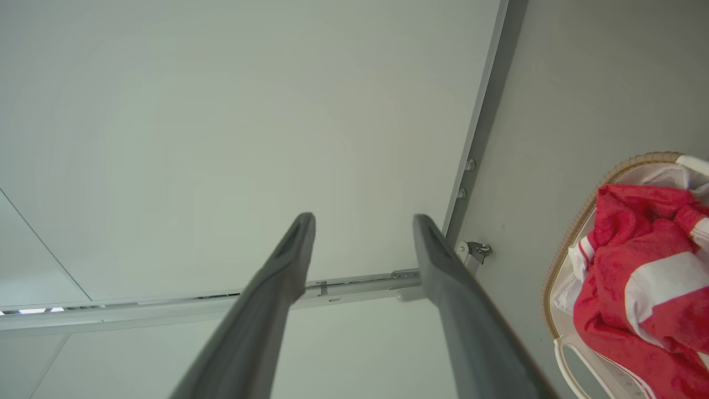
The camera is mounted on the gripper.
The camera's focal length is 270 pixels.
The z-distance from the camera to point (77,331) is 66.2 cm.
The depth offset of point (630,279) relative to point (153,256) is -47.9 cm.
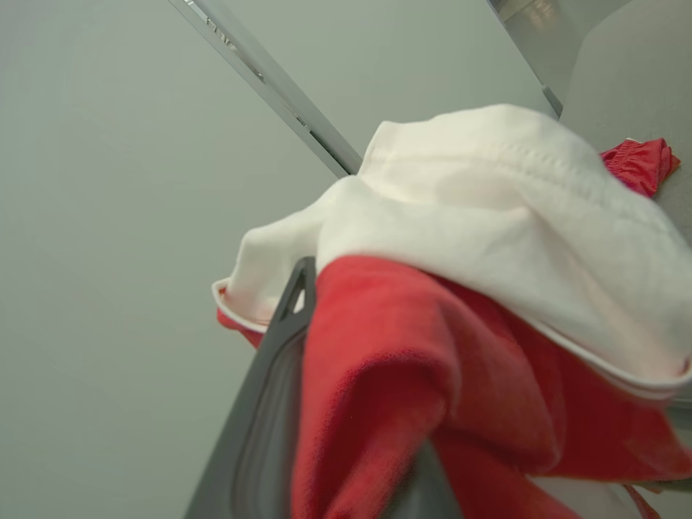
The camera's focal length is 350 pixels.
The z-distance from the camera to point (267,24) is 67.9 cm.
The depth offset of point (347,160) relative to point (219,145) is 16.7 cm.
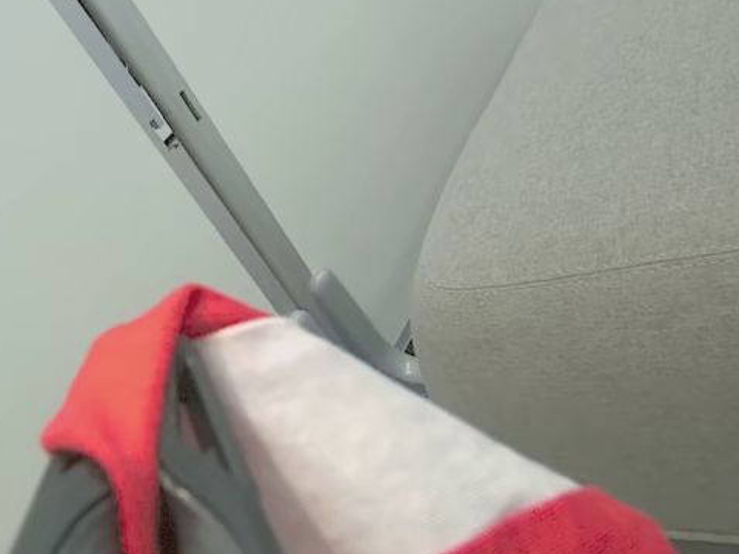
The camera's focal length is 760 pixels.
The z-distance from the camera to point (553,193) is 54.7 cm.
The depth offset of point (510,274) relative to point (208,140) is -21.0 cm.
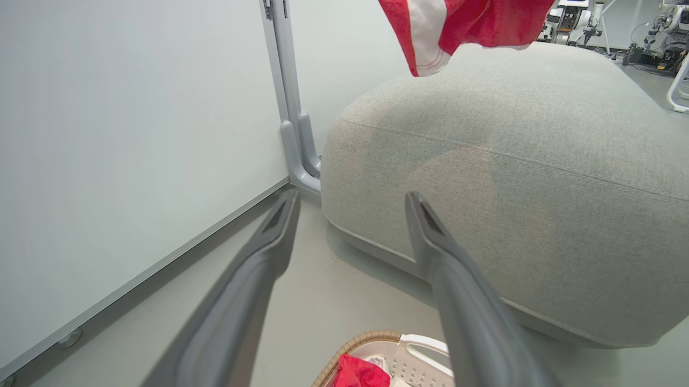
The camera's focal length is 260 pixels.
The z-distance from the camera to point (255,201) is 63.9 cm.
